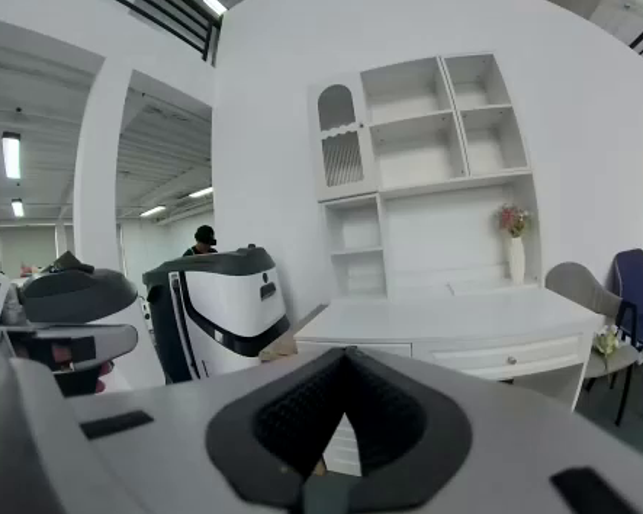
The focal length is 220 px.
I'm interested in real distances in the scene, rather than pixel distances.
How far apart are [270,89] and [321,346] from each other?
1682 millimetres

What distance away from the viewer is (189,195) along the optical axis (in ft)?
13.107

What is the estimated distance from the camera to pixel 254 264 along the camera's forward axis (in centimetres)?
107.4

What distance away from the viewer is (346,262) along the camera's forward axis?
1263 mm

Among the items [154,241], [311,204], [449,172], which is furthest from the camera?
[154,241]

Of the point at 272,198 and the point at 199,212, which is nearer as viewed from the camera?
the point at 272,198

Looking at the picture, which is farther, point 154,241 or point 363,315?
point 154,241

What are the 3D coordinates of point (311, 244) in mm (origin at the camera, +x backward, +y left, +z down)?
(-1350, 63, -76)

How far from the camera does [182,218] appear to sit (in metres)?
4.819

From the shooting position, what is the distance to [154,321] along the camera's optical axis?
1011 millimetres

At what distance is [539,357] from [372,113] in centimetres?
134.0

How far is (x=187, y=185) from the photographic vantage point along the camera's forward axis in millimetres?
3684

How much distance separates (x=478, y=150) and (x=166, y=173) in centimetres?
425.3

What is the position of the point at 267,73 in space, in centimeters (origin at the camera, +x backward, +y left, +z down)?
(-134.1, 44.0, -137.2)

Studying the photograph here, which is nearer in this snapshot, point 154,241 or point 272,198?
point 272,198

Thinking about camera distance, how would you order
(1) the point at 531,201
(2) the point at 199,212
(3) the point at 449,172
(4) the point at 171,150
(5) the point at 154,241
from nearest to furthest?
1. (1) the point at 531,201
2. (3) the point at 449,172
3. (4) the point at 171,150
4. (2) the point at 199,212
5. (5) the point at 154,241

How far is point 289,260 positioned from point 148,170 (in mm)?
3329

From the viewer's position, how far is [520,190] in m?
0.759

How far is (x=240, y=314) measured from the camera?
0.954 metres

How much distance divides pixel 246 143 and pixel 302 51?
792 millimetres

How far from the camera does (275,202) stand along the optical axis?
4.654 ft

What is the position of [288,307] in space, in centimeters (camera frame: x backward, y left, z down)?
(-146.9, 22.7, 33.8)

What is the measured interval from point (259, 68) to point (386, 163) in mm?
1313
